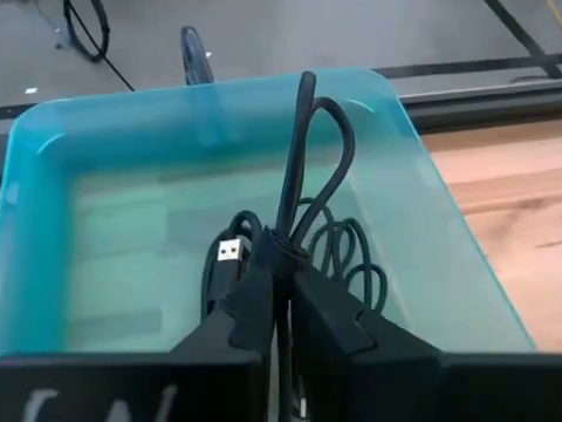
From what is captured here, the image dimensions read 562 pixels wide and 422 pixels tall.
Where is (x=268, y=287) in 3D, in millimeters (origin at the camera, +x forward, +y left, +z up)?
(87, 3, -17)

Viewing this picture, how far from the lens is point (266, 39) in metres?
1.759

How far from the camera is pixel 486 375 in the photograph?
3.7 cm

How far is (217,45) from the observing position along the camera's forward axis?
170.4 centimetres

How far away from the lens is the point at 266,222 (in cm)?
22.5

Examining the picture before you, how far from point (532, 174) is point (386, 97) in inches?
5.31

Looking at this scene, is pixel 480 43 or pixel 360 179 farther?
pixel 480 43

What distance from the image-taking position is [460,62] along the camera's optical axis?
177.2cm

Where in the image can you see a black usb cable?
[306, 176]

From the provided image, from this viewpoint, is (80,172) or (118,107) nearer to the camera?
(118,107)

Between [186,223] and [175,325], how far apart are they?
2.35 inches

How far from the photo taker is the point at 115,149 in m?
0.209

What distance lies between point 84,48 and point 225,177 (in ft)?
5.596

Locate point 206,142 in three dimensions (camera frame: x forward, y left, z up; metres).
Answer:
(0.224, 0.045, 0.041)

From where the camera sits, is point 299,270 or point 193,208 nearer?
point 299,270

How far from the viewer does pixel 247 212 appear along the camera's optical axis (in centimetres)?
20.3

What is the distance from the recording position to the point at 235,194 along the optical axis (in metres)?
0.233

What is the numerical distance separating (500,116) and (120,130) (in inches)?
10.14
